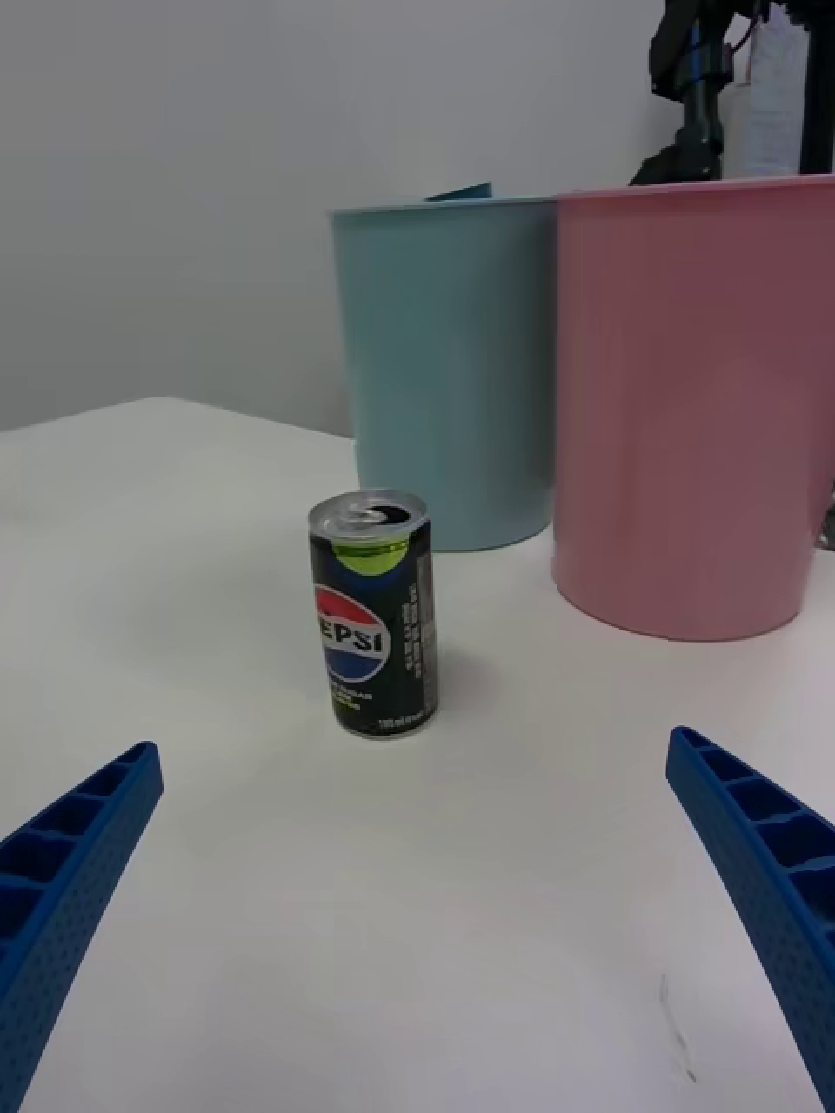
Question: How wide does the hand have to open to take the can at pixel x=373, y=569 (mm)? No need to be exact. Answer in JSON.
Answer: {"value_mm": 50}

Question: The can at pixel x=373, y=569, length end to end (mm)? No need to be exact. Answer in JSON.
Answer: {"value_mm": 111}

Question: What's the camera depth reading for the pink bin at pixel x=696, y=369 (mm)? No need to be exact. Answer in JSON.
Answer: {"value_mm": 306}

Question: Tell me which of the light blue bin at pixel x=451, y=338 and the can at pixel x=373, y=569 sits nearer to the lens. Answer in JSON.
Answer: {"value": "can"}

